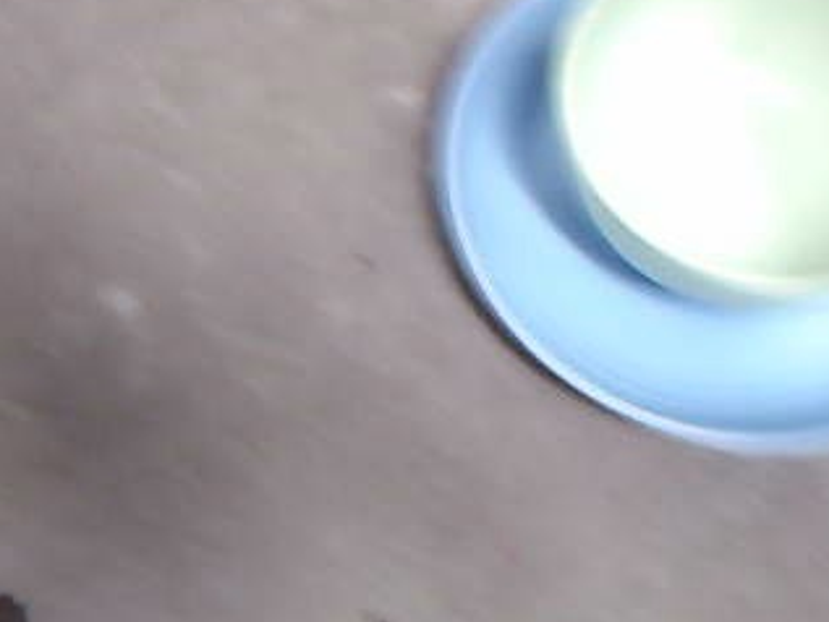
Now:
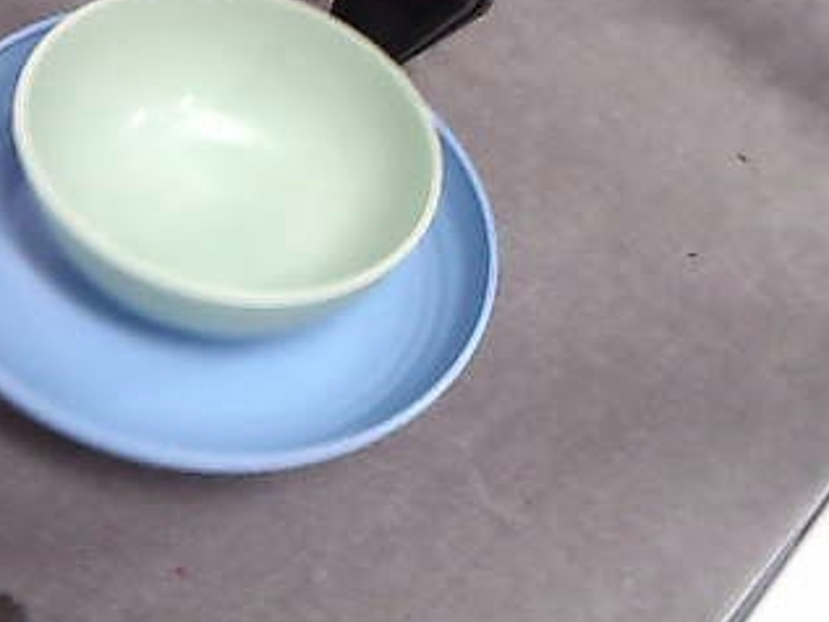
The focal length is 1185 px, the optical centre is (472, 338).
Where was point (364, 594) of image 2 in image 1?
[704, 605]
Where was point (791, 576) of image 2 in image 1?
out of view
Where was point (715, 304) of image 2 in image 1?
out of view
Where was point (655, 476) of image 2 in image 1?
out of view
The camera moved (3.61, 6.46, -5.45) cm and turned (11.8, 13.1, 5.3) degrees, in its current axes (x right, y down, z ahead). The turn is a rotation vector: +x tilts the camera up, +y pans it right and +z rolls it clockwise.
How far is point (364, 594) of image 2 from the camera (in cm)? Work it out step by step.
Match in image 1: (704, 605)
Lens distortion: small
With the camera's turn undone = (704, 605) rotated by (-11.8, -13.1, -5.3) degrees = (472, 858)
Disparity in y = 858 - 594 = 264 px
Pixels from centre = 858 - 338 = 520 px
Depth = (focal length * move down - pixels from centre * move ahead) / disparity = (1185 * 6.46 - 520 * (-5.45)) / 264 = (7655.1 - (-2834)) / 264 = 10489.1 / 264 = 39.7 cm
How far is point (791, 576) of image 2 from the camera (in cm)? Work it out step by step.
Match in image 1: out of view, so can't triangulate
Estimated depth ≈ 44.5 cm
